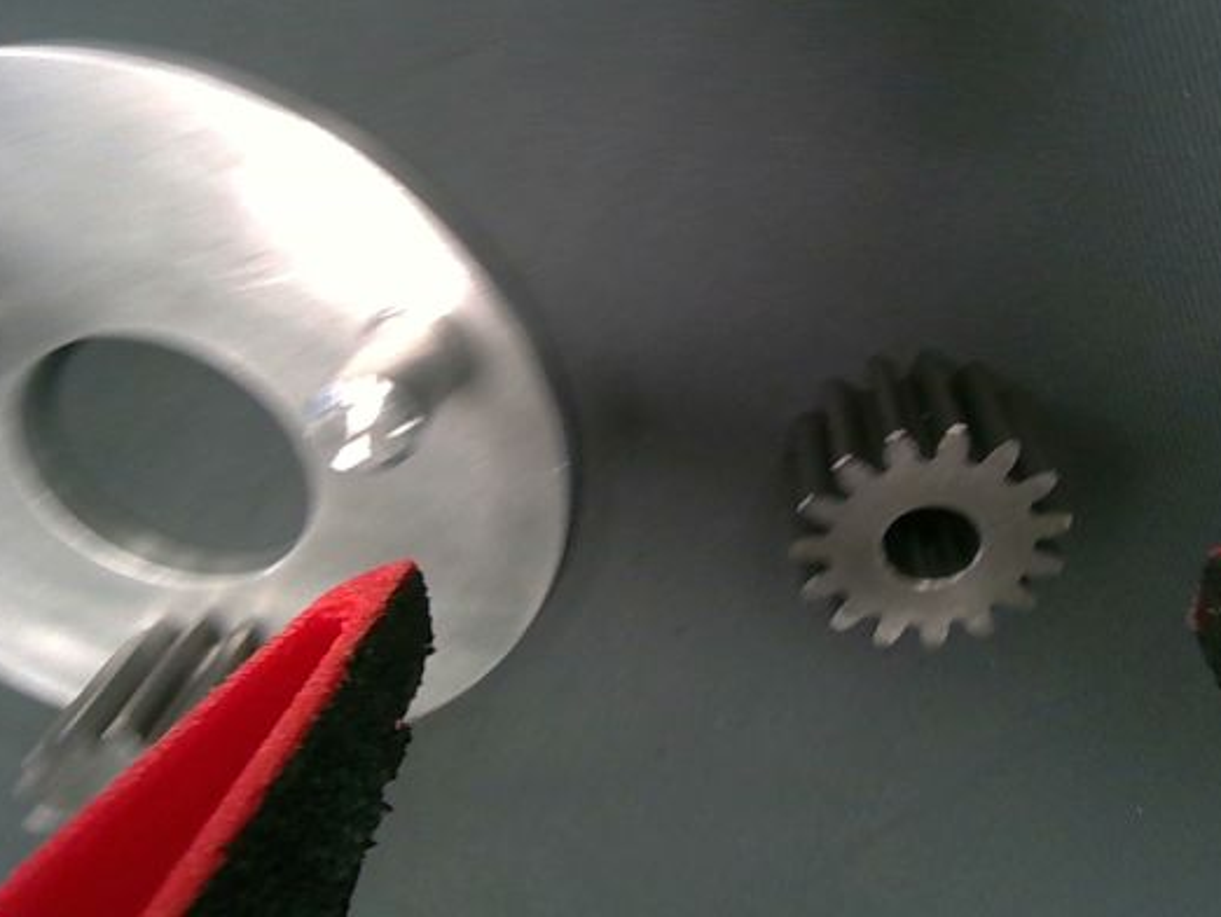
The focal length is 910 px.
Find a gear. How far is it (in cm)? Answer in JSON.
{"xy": [927, 541], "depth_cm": 15.7}
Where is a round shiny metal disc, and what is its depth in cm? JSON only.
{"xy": [167, 209], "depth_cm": 13.9}
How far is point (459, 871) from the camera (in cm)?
22.1
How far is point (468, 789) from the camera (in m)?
0.21
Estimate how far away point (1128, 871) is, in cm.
22.0
